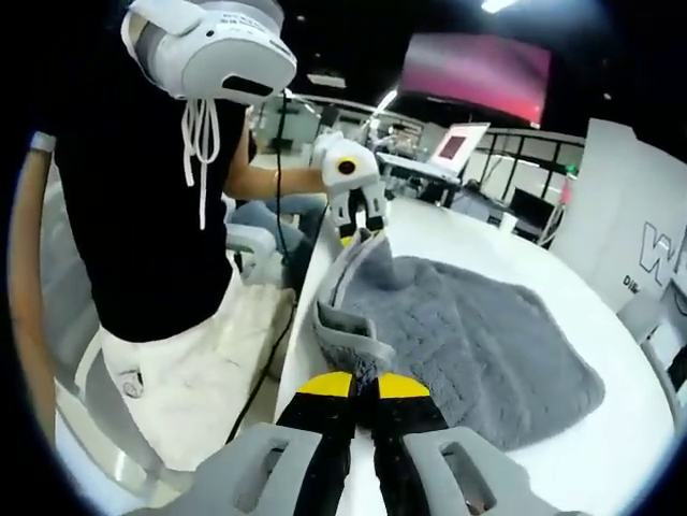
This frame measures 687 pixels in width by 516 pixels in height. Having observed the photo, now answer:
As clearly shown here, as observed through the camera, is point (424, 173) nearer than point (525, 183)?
Yes

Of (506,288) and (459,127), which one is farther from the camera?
(459,127)

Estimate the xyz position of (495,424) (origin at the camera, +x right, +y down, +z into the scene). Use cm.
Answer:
(10.0, 11.3, 11.0)

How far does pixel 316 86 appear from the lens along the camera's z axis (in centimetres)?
429.7

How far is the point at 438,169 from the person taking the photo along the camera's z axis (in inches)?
30.66

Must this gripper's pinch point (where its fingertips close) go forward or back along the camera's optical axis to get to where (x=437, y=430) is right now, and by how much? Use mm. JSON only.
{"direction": "back", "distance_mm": 71}

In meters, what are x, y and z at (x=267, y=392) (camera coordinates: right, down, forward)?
(-0.118, 0.170, 0.255)

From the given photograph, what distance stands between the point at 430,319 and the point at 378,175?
21.4 centimetres

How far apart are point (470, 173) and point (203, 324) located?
604.1 cm

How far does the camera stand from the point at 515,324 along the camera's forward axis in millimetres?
207

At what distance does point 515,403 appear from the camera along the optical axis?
12.0cm

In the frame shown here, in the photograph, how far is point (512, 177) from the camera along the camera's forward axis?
3478mm

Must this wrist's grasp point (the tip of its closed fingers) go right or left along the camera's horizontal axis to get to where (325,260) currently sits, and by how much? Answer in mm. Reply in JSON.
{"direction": "left", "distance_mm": 50}

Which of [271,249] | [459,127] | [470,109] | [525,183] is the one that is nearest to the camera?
[271,249]

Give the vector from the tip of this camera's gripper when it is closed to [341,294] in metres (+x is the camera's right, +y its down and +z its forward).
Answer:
(-0.023, -0.033, 0.058)

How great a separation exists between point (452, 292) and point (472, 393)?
0.13 m

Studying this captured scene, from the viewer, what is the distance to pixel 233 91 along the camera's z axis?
0.15m

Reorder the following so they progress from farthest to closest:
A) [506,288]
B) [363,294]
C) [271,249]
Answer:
[271,249], [506,288], [363,294]

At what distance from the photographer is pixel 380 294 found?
195 millimetres

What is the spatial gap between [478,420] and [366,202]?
0.934ft

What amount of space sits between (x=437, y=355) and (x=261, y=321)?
297 millimetres

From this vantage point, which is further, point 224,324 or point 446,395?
point 224,324

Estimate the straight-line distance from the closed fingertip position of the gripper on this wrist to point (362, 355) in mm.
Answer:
14

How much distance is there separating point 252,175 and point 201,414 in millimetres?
423

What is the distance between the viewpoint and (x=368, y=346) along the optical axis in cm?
12.1

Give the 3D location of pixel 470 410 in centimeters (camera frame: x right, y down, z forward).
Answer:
(7.8, 9.7, 11.7)

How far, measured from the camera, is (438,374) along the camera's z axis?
0.14 m
